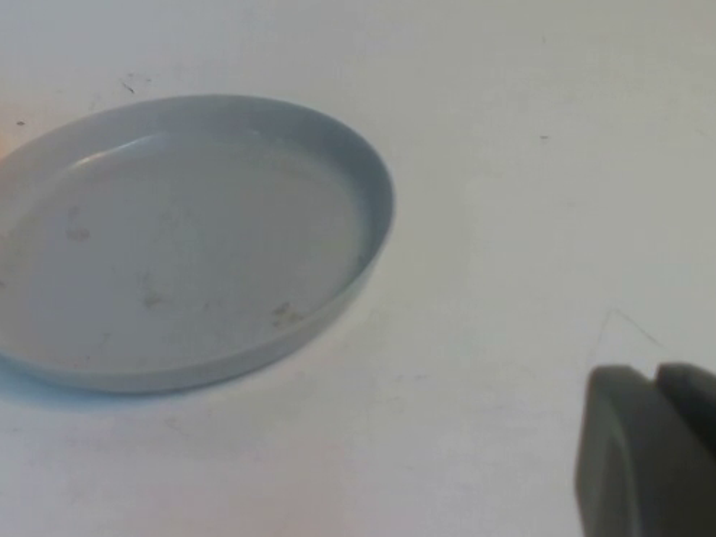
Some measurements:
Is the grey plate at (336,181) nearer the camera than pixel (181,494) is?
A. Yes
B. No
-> B
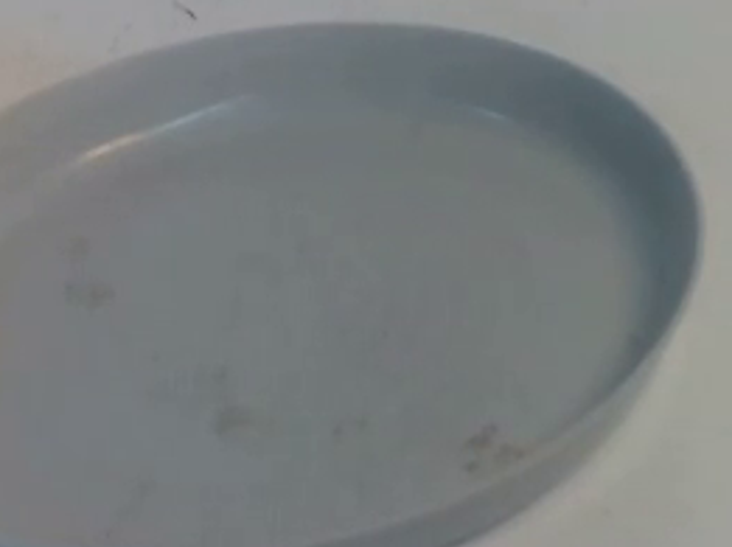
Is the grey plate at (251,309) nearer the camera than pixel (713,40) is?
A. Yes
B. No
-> A
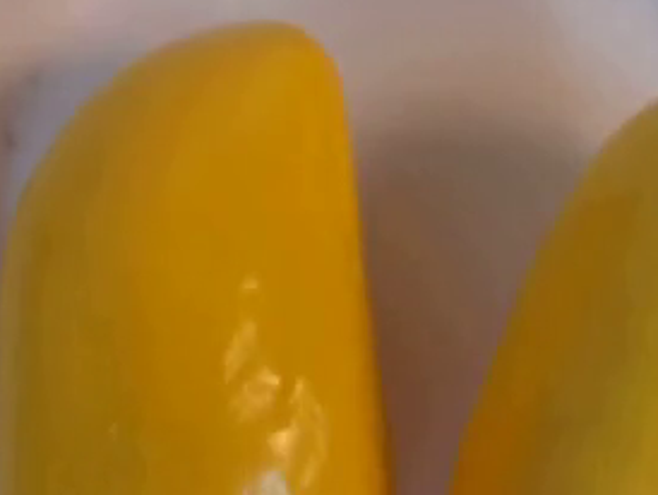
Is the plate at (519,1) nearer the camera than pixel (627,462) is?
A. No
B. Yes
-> A
